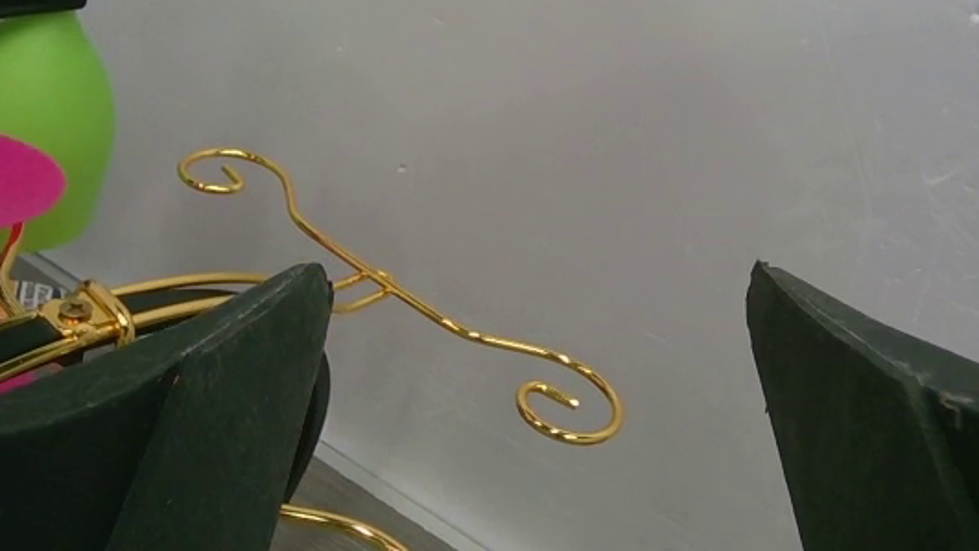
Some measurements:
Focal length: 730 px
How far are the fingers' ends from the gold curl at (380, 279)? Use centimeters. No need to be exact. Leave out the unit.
36
